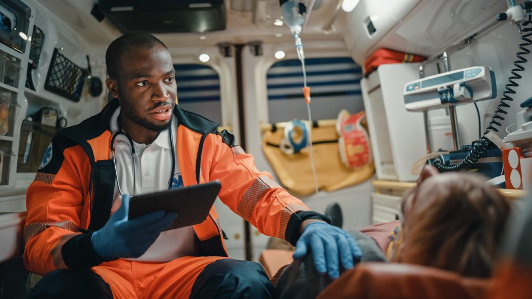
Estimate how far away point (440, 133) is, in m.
2.297
